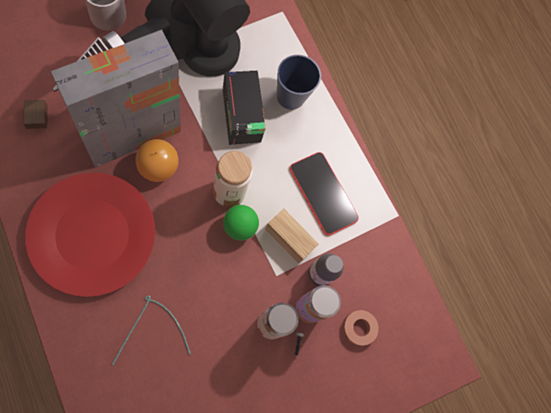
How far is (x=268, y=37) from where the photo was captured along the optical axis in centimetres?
121.0

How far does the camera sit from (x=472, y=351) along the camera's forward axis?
1755mm

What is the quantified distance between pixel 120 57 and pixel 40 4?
435 mm

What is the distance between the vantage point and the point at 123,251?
1042mm

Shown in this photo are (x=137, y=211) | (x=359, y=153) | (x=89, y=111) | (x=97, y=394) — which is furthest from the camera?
(x=359, y=153)

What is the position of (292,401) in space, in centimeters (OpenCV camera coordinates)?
(3.0, 34.8, 101.9)

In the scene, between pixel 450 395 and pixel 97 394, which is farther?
pixel 450 395

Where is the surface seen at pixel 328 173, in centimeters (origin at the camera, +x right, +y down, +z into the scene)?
(10.5, -6.6, 113.7)

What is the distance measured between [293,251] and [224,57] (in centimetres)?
41.5

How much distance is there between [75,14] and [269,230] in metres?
0.603

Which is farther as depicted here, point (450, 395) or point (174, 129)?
point (450, 395)

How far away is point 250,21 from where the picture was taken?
1.216 meters

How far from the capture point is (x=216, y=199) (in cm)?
108.5

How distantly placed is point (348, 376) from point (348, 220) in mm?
290

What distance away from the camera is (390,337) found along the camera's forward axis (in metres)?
1.077

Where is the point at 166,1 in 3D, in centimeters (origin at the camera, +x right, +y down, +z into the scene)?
(-20.9, -39.2, 108.1)

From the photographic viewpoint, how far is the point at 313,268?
104.2 centimetres

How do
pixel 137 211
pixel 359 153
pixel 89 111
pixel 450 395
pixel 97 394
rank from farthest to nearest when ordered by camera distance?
pixel 450 395, pixel 359 153, pixel 137 211, pixel 97 394, pixel 89 111

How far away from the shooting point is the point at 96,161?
3.458 feet

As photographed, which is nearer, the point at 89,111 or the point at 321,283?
the point at 89,111

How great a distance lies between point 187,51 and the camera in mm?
1132

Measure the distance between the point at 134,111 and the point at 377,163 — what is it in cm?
109.3

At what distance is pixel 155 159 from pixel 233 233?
0.196 metres
